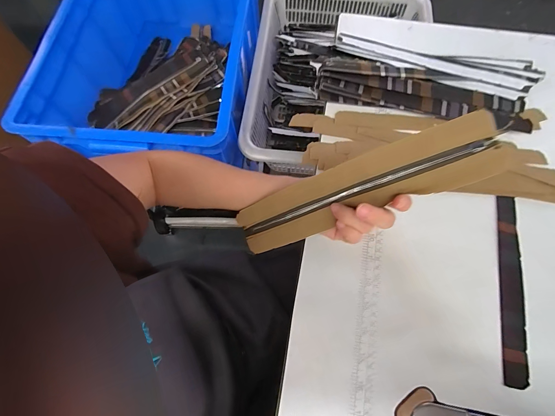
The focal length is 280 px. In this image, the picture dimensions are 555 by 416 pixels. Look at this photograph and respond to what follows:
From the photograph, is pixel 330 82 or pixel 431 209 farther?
pixel 330 82

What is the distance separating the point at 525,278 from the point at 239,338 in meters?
0.387

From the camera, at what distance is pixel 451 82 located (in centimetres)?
37.8

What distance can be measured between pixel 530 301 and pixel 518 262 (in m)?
0.042

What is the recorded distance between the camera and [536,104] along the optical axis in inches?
15.10

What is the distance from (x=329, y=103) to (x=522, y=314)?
1.079 ft

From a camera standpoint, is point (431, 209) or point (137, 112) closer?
point (431, 209)

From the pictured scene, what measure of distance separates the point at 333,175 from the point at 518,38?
1.312 ft

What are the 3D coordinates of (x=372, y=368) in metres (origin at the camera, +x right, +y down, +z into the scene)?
(0.095, 0.162, 0.284)

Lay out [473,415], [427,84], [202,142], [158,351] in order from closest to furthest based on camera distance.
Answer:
[158,351] → [473,415] → [427,84] → [202,142]

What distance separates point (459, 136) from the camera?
237mm

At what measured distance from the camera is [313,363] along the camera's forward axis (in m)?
0.287

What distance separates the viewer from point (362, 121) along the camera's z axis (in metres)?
0.380

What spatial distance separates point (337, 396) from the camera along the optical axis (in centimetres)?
27.7

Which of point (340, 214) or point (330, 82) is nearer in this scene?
point (340, 214)

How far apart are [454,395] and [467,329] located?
64mm

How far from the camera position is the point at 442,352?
28.7 centimetres

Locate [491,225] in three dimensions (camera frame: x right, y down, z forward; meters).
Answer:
(0.249, 0.020, 0.329)

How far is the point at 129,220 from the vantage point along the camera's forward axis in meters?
0.229

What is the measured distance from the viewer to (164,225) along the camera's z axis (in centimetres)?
95.8

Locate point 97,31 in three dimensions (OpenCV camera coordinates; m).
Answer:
(-0.388, -0.381, 0.609)

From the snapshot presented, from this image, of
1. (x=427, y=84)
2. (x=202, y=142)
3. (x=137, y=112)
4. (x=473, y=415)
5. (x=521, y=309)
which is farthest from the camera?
(x=137, y=112)

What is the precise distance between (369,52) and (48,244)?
43.6cm
